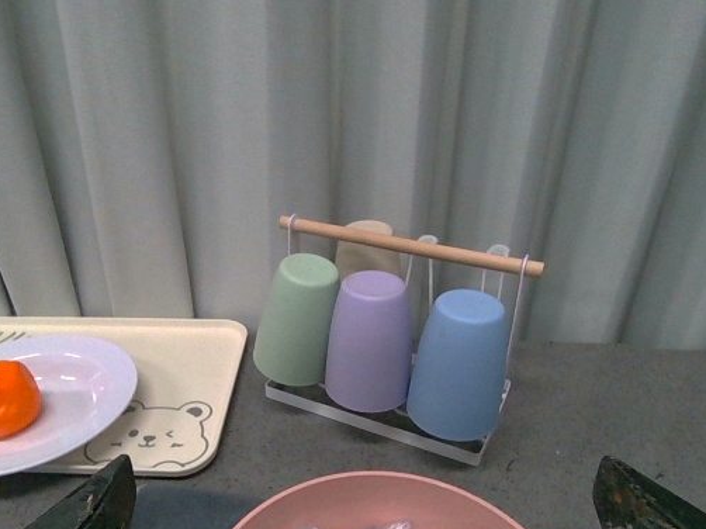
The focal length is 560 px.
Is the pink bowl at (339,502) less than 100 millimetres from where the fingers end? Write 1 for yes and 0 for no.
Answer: 0
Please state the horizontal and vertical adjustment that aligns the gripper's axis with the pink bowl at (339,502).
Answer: right 12 millimetres; down 198 millimetres
